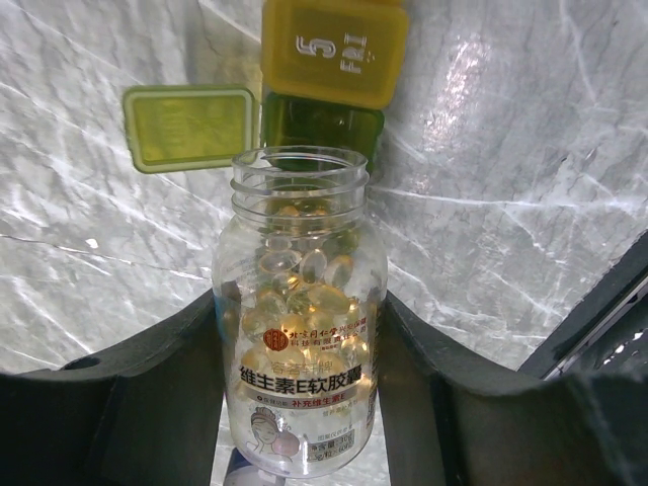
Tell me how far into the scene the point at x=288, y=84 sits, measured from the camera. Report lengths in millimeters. 121 mm
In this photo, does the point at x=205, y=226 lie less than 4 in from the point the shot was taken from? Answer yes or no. no
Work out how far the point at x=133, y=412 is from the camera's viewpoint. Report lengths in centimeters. 6.6 cm
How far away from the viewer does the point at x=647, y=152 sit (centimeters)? 14.9 cm
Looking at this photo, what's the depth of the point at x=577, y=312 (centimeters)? 21.9 cm
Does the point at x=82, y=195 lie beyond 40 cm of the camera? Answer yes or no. no
